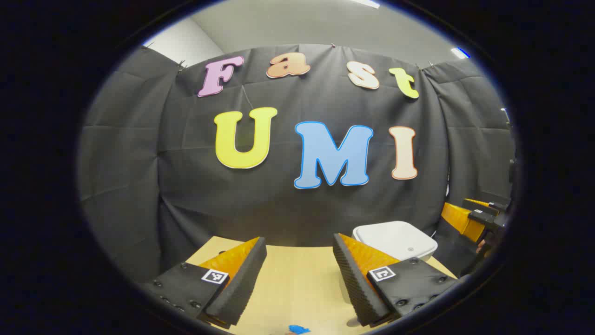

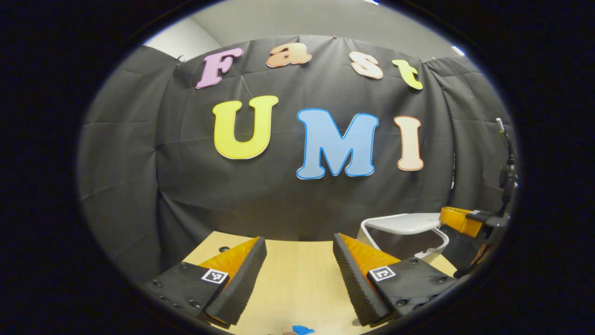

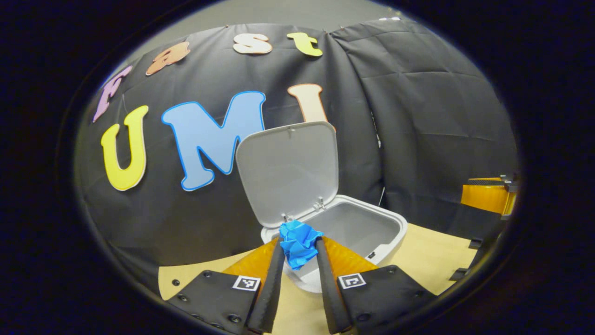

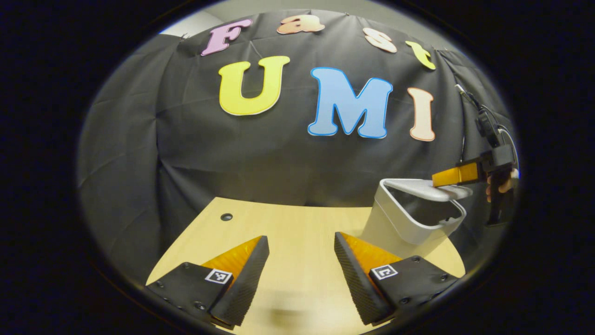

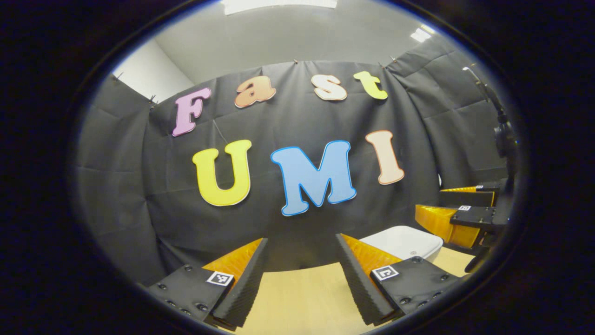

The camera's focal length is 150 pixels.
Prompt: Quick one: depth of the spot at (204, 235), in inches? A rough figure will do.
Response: Roughly 21 inches.

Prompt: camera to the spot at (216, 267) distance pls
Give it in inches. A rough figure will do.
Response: Around 3 inches.

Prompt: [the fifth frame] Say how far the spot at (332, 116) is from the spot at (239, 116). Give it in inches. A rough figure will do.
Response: roughly 16 inches

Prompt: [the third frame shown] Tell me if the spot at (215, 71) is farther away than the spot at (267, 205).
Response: yes

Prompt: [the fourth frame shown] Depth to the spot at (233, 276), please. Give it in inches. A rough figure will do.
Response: Somewhere near 3 inches.

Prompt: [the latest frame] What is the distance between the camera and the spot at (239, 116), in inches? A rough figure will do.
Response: I'd say 23 inches.

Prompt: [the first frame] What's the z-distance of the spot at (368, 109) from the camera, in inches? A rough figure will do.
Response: Looks like 24 inches.

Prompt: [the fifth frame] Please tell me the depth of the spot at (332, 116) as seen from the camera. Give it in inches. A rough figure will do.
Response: 23 inches, roughly.

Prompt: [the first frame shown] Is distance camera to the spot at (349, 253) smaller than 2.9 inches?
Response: no

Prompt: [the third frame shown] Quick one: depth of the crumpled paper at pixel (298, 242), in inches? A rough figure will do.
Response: Its depth is about 5 inches.

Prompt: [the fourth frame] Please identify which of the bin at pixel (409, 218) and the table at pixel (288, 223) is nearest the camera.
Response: Pretty sure it's the bin.

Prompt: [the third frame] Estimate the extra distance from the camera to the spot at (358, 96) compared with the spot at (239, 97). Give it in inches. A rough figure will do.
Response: Depth difference is 8 inches.

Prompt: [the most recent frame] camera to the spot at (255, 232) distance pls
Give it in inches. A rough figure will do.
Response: 22 inches, roughly.

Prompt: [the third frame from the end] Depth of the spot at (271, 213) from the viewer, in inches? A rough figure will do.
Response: 11 inches, roughly.

